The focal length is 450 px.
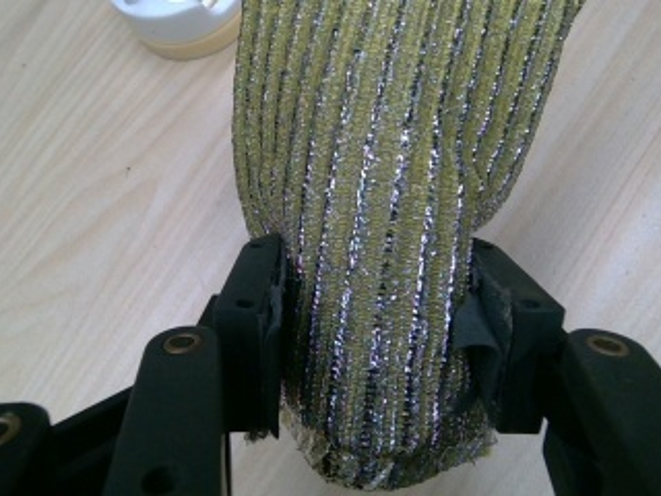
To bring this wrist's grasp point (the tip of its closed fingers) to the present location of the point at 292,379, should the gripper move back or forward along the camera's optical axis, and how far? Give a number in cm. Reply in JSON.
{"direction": "back", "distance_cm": 2.3}

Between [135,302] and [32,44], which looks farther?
[32,44]

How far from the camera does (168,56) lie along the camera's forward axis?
8.27 inches

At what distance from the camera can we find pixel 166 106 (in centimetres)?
20.6

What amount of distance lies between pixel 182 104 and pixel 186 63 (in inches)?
0.89

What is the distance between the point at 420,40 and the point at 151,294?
149 millimetres

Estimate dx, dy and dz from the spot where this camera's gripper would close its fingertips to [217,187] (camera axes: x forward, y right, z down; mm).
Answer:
(77, -57, -33)

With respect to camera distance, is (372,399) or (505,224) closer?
(372,399)

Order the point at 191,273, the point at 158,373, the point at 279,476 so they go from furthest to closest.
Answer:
1. the point at 191,273
2. the point at 279,476
3. the point at 158,373

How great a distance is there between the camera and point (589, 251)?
0.525ft

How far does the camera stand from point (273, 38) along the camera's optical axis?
9.1 centimetres

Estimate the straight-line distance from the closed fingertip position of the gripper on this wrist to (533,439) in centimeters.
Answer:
8.6

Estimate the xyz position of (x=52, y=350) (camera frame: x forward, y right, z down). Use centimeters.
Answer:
(18.3, -11.4, 4.2)

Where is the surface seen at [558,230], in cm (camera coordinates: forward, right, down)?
(16.3, 8.3, -0.6)

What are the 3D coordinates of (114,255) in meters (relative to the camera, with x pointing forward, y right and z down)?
(0.190, -0.092, 0.003)

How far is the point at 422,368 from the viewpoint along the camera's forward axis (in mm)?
81

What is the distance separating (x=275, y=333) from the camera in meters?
0.08

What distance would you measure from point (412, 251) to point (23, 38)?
25.9cm

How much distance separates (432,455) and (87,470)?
0.06 m

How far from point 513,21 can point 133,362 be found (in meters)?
0.17

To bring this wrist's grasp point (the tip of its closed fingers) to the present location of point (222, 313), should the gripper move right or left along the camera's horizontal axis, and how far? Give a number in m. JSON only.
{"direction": "left", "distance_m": 0.027}

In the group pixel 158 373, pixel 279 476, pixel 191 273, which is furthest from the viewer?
pixel 191 273

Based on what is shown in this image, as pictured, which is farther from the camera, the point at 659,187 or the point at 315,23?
the point at 659,187

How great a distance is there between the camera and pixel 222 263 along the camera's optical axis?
182mm

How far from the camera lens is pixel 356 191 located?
0.263ft

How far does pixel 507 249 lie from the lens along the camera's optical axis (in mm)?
164

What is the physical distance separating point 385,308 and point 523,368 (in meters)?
0.03
